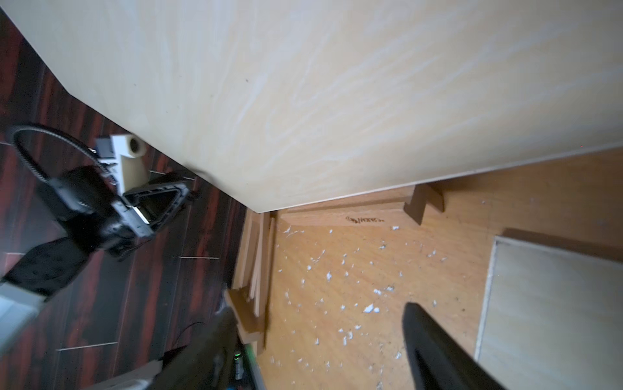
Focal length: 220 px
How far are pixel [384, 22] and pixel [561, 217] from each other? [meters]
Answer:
0.133m
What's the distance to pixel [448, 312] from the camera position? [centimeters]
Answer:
15.4cm
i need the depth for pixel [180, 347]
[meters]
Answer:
0.661m
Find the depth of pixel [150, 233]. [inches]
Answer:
12.3in
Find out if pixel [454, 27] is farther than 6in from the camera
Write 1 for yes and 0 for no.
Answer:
0
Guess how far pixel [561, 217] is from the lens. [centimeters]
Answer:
11.6cm
